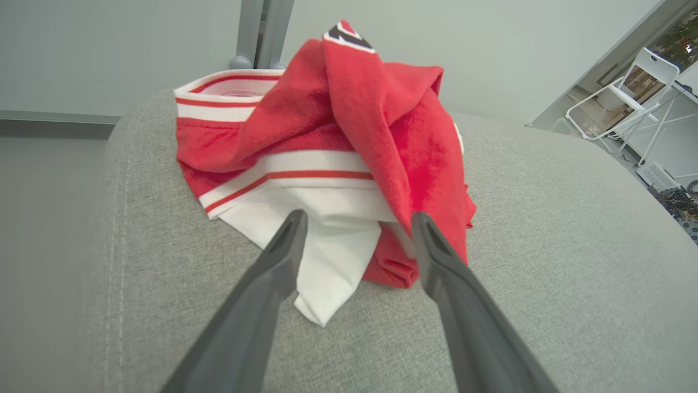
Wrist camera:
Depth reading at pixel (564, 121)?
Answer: ~92.4 inches
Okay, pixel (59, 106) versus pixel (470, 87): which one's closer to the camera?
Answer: pixel (59, 106)
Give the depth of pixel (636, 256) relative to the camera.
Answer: ~12.5 inches
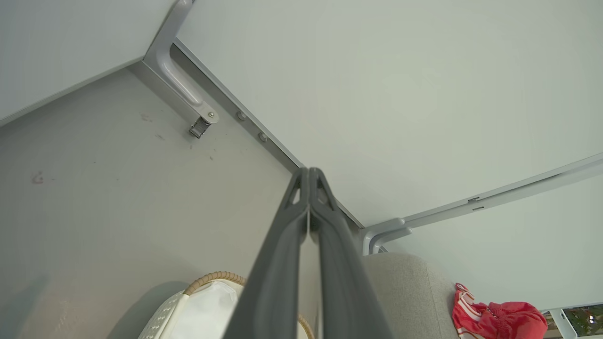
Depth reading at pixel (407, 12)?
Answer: ~18.4 inches
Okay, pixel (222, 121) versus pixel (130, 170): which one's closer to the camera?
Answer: pixel (130, 170)
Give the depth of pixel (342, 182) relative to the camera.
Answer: ~32.2 inches
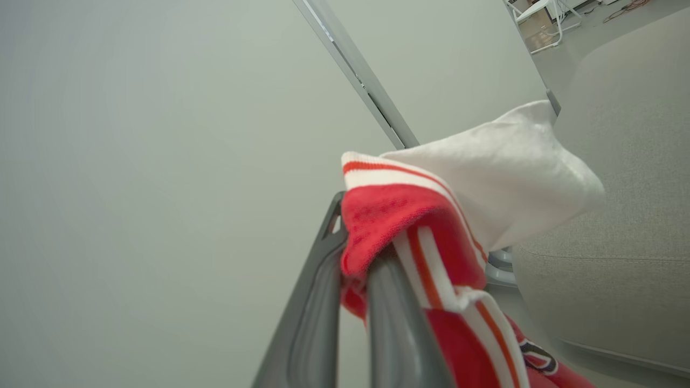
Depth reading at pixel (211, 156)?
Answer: ~18.5 inches
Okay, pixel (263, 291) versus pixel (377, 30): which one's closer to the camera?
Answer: pixel (263, 291)
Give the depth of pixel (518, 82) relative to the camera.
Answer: ~43.3 inches
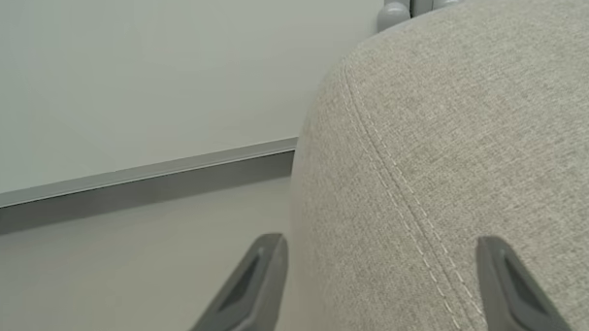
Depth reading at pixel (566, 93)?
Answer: ~7.2 inches
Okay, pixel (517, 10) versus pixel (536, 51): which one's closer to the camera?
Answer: pixel (536, 51)
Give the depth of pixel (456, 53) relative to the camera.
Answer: ~9.1 inches
